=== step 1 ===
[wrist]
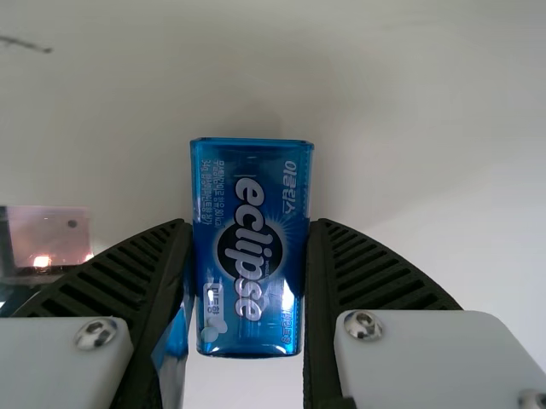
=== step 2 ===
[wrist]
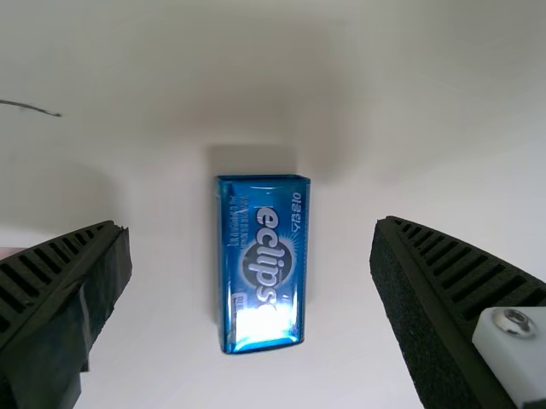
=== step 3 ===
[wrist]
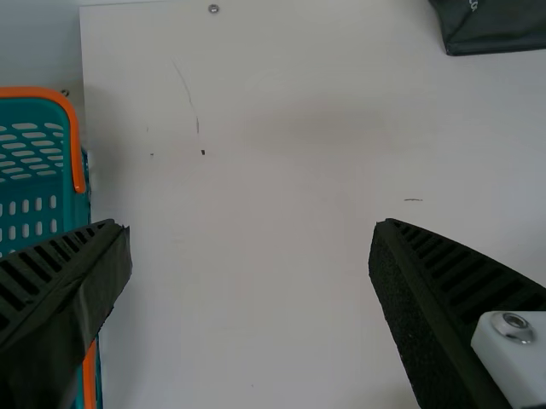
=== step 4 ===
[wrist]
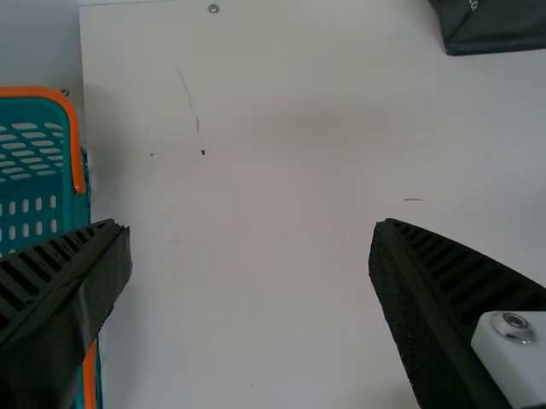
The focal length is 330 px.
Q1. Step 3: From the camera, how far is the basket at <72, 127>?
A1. 31.8 cm.

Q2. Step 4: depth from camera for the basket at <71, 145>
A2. 31.1 cm.

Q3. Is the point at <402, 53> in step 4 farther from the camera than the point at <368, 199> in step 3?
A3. Yep.

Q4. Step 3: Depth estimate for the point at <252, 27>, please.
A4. 44.7 cm.

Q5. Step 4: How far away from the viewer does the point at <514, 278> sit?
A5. 7.9 cm.

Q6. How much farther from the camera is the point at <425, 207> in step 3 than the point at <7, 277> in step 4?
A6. 32.0 cm.

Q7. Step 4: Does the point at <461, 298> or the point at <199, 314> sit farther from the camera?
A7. The point at <199, 314>.

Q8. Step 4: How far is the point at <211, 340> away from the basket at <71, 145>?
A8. 23.3 cm.

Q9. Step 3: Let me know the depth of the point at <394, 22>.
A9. 47.2 cm.

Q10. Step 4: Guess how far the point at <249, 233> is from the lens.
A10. 37.0 cm.

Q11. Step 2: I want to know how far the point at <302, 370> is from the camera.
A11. 17.3 cm.

